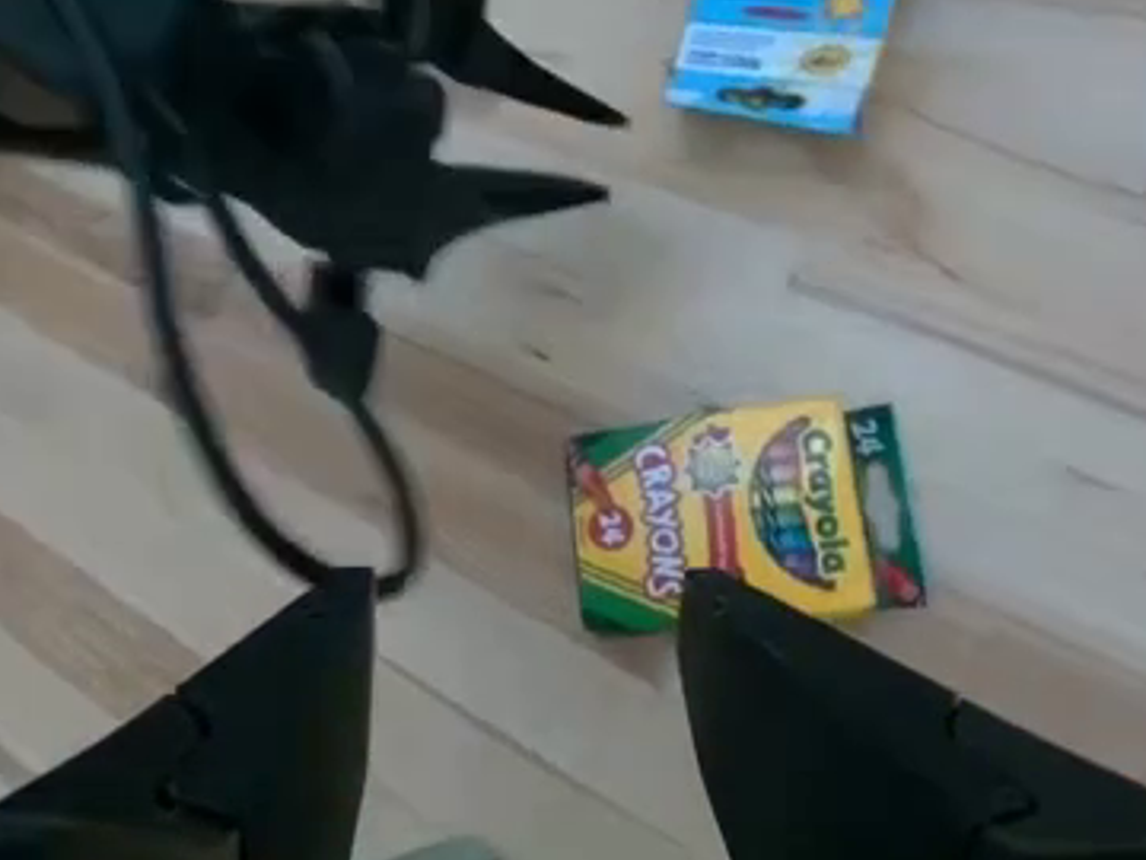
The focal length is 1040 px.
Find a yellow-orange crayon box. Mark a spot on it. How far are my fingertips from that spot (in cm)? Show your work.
Where the fingertips would meet: pixel (531, 608), depth: about 10.9 cm
Yellow-orange crayon box: pixel (717, 488), depth: about 35.8 cm
Forward = object depth - fingertip depth = 35.8 - 10.9 = 24.9 cm
Right of the fingertips: about 8.9 cm
Down from the fingertips: about 0.1 cm
Straight-line distance = sqrt(forward^2 + right^2 + down^2) = sqrt(24.9^2 + 8.9^2 + 0.1^2) = 26.4 cm
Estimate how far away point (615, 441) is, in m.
0.377
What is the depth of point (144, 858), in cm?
4.7
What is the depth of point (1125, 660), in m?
0.326
